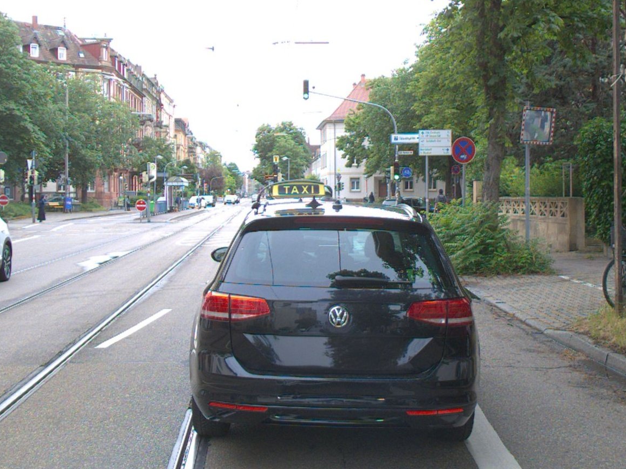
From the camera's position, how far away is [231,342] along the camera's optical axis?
15.5ft

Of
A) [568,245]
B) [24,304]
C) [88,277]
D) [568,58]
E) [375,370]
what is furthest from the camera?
[568,245]

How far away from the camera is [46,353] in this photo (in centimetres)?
848

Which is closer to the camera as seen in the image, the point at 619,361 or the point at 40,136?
the point at 619,361

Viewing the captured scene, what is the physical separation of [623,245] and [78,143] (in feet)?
210

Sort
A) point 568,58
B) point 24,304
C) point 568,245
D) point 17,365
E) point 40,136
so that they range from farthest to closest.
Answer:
1. point 40,136
2. point 568,245
3. point 568,58
4. point 24,304
5. point 17,365

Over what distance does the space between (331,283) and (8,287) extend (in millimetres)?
11338

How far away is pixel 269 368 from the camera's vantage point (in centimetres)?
475

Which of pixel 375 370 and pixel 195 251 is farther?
pixel 195 251

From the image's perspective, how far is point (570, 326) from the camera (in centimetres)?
1055

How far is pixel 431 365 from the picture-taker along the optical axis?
4710mm

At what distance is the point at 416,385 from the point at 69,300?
360 inches

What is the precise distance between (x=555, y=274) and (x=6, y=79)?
163 feet

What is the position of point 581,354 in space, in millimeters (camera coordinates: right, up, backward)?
(2818, -1200, -9258)

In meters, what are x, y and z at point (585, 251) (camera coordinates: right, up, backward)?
(7.26, -0.43, -23.35)

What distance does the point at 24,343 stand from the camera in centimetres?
901

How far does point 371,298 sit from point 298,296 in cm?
39

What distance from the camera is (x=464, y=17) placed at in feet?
60.6

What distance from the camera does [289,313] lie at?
4683 mm

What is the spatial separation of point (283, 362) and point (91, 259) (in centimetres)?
1734

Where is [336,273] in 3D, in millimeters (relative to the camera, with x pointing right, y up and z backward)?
(128, -200, -4758)

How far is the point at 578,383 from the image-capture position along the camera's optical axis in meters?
7.75

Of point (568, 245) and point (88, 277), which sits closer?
point (88, 277)
